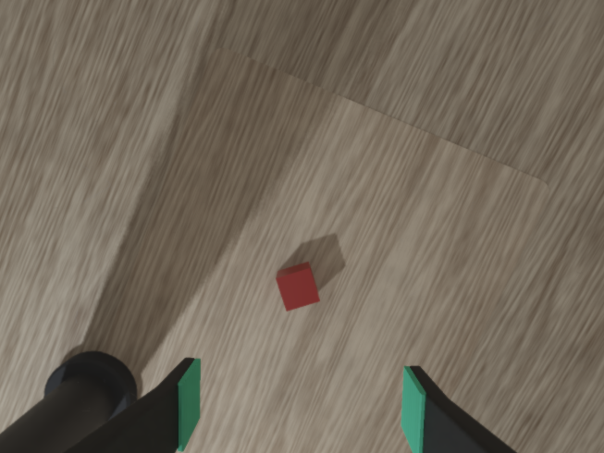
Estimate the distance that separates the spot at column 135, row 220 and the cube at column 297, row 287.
7.0 inches or so.
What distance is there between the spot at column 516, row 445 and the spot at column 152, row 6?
roughly 22.8 inches
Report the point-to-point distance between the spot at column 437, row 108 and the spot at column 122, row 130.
That's roughly 12.1 inches.
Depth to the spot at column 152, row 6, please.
Roughly 14.1 inches.
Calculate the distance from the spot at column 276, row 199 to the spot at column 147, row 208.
Best guess: 5.1 inches.
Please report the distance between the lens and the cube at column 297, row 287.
Around 13.8 inches.
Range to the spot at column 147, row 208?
The camera is 14.8 inches from the spot at column 147, row 208.
